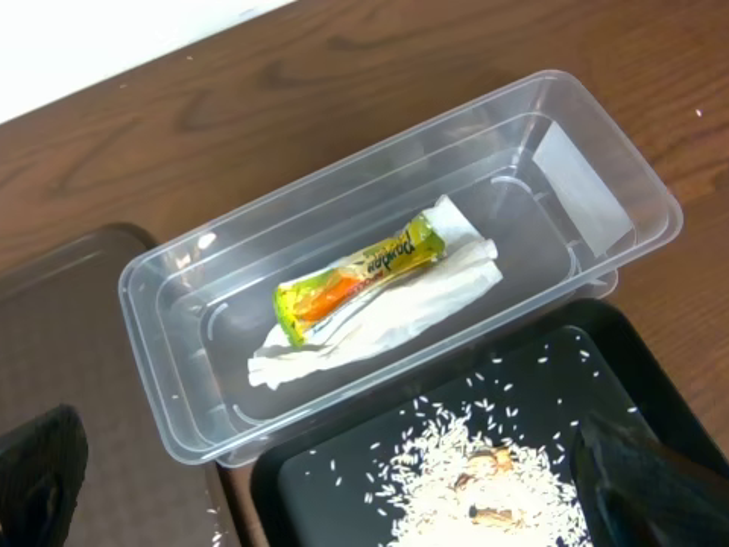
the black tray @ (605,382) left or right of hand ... Right.
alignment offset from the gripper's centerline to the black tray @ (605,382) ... Right 19.7 centimeters, down 14.2 centimeters.
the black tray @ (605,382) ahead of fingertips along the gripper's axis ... 21.0 centimeters.
